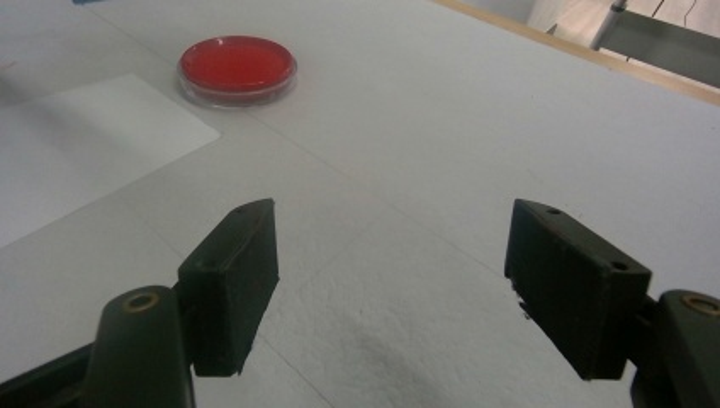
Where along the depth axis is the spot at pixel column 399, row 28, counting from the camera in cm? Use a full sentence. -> Looking through the camera, the spot at pixel column 399, row 28 is about 36.2 cm away.
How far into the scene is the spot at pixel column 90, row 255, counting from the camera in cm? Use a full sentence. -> The depth of the spot at pixel column 90, row 255 is 15.6 cm.
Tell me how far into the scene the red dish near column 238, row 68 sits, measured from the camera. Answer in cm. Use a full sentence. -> The depth of the red dish near column 238, row 68 is 25.0 cm.
